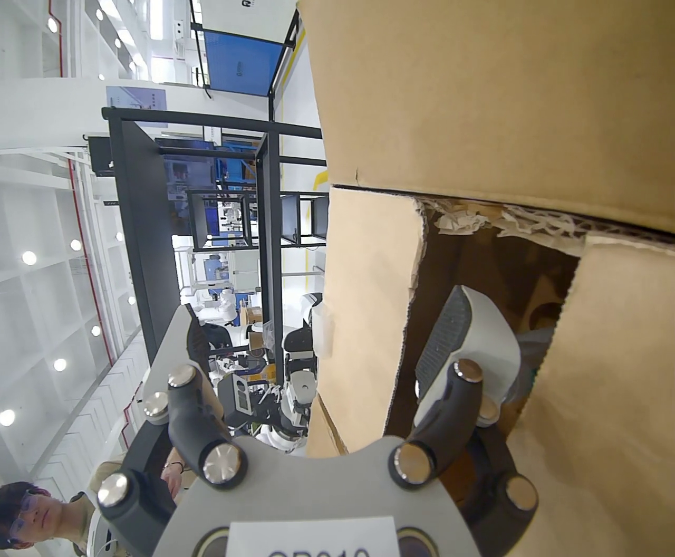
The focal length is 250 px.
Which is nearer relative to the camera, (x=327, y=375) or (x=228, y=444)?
(x=228, y=444)

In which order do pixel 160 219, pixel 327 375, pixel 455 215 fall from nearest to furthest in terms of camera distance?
pixel 455 215 → pixel 327 375 → pixel 160 219

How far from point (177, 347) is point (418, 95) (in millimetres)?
131

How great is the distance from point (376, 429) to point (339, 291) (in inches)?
4.11

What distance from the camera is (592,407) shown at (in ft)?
0.201

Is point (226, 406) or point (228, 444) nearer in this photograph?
point (228, 444)

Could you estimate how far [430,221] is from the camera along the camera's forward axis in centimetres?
11.9

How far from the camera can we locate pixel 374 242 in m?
0.157

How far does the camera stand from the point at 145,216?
615 millimetres

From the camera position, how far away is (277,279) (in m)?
0.675

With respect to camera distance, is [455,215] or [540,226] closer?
[540,226]

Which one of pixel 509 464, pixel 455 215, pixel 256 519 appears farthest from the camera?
pixel 455 215

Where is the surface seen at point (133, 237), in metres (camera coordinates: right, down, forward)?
(-0.444, -0.074, 0.559)

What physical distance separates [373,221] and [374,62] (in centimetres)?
7.9

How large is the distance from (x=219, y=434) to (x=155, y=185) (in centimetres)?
81.2

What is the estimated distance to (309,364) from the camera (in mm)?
386

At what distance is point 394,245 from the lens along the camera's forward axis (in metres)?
0.138

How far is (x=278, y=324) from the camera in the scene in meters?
0.690

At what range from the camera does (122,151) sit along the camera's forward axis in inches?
20.02

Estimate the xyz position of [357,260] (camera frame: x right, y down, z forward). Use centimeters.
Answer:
(1.8, -0.7, 18.2)

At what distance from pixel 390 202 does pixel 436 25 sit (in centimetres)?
7.3

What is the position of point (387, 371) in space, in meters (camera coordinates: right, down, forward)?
(0.035, 0.063, 0.159)

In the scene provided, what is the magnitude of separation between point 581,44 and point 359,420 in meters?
0.229
